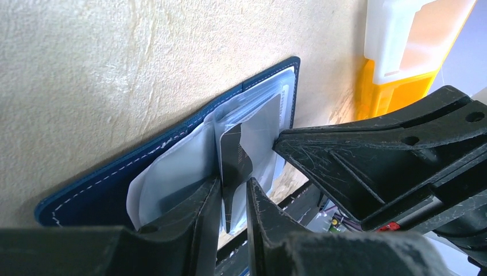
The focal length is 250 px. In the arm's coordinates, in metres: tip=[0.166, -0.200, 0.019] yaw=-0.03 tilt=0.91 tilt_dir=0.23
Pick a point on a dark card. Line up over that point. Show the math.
Dark card: at (234, 160)
Spot straight below the gripper: (234, 180)
Gap right in the picture ≈ 0.001 m
Gap up in the picture ≈ 0.016 m
Picture right, in the arm's axes = (cos(yaw), sin(yaw)) = (cos(-0.03), sin(-0.03)) = (1.000, -0.030)
Picture up, in the arm's axes = (-sin(yaw), cos(yaw)) = (0.030, 1.000)
Move = gap right × picture right + gap up × picture up = 0.001 × (1.000, -0.030) + 0.016 × (0.030, 1.000) = (0.001, 0.016) m
New position = tip + move = (0.166, -0.200) + (0.001, 0.016) = (0.167, -0.184) m
Distance to move = √(0.001² + 0.016²) = 0.016 m
Already lined up (within 0.02 m)? 0.016 < 0.02, so yes
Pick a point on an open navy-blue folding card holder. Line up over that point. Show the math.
Open navy-blue folding card holder: at (87, 192)
Spot straight below the gripper: (234, 180)
Gap right in the picture ≈ -0.067 m
Gap up in the picture ≈ 0.040 m (measured parallel to the ground, though from here the point appears below the landing spot)
Picture right, in the arm's axes = (cos(yaw), sin(yaw)) = (cos(-0.03), sin(-0.03)) = (1.000, -0.030)
Picture up, in the arm's axes = (-sin(yaw), cos(yaw)) = (0.030, 1.000)
Move = gap right × picture right + gap up × picture up = -0.067 × (1.000, -0.030) + 0.040 × (0.030, 1.000) = (-0.066, 0.042) m
New position = tip + move = (0.166, -0.200) + (-0.066, 0.042) = (0.100, -0.158) m
Distance to move = √((-0.066)² + 0.042²) = 0.078 m
Already lined up (within 0.02 m)? 0.078 ≥ 0.02, so no
